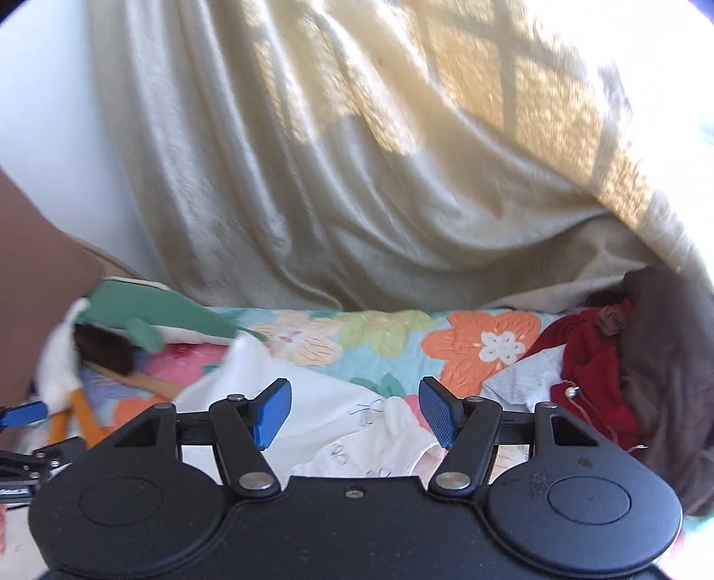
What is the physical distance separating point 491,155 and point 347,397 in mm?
439

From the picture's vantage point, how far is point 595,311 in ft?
1.013

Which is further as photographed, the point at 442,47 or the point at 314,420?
the point at 442,47

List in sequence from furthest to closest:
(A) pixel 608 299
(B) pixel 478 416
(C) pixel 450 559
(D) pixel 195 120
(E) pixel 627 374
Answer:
1. (D) pixel 195 120
2. (A) pixel 608 299
3. (E) pixel 627 374
4. (B) pixel 478 416
5. (C) pixel 450 559

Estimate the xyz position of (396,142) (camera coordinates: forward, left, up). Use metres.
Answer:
(0.470, -0.068, 0.261)

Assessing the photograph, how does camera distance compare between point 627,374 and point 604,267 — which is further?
point 604,267

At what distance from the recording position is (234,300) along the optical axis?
845 millimetres

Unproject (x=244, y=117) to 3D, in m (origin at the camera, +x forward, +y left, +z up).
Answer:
(0.572, 0.222, 0.391)

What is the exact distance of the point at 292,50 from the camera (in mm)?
446

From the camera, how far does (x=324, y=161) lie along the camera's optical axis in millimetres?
556

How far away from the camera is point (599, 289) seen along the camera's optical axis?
0.327 meters

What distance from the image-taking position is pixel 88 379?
416mm

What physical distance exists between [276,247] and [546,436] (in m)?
0.730

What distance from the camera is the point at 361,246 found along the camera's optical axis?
65.5 centimetres

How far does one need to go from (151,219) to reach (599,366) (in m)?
0.966

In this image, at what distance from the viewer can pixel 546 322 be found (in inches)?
15.04

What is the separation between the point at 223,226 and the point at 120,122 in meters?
0.416

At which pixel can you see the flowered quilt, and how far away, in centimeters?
(393, 329), 43.8 centimeters
